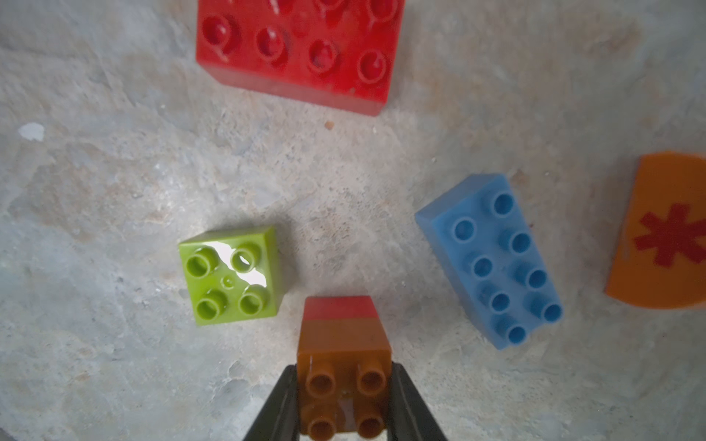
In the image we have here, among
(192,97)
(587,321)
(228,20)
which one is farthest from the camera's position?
(587,321)

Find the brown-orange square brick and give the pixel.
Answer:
(344, 381)

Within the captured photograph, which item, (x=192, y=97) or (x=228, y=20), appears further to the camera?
(x=192, y=97)

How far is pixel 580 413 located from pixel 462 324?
0.304 feet

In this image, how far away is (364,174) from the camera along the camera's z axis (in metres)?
0.11

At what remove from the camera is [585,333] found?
130 millimetres

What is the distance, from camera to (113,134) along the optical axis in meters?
0.10

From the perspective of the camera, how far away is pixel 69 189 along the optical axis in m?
0.10

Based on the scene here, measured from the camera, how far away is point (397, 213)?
0.371 feet

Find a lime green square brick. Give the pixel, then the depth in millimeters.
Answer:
[231, 275], 96 millimeters

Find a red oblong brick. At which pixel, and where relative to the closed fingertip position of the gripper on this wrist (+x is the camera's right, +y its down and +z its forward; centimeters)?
(302,50), offset (-1.4, -10.8, -1.2)

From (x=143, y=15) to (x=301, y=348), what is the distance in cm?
12.9

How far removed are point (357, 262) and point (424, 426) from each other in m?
0.07

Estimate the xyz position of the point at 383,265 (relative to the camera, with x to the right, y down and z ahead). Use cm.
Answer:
(1.9, 1.4, 11.8)

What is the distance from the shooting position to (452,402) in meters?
0.14

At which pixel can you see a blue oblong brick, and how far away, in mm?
[493, 259], 95 mm

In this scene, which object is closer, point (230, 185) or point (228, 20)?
point (228, 20)

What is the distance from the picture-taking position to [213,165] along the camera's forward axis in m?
0.11

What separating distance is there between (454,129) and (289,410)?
116 millimetres

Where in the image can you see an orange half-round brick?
(665, 232)

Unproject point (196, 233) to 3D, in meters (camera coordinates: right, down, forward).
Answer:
(-0.065, 0.000, 0.111)

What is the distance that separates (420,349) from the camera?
0.419 ft
